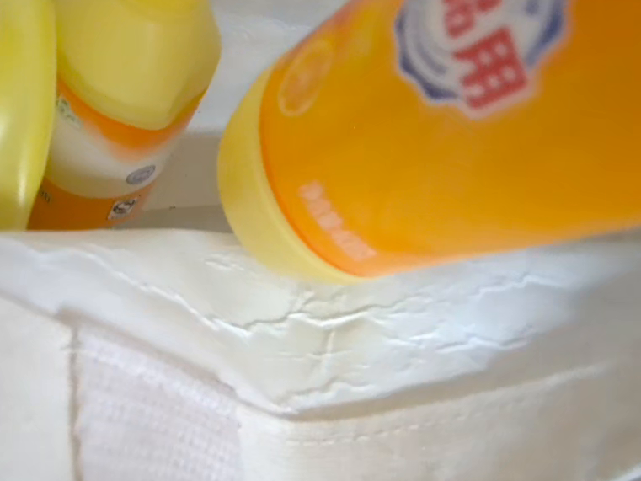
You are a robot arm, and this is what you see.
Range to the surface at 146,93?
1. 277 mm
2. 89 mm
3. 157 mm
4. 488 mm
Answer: 3
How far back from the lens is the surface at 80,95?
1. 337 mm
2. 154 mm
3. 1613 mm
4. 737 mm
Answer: 2
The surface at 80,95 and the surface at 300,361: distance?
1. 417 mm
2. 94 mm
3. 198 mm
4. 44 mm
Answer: 2
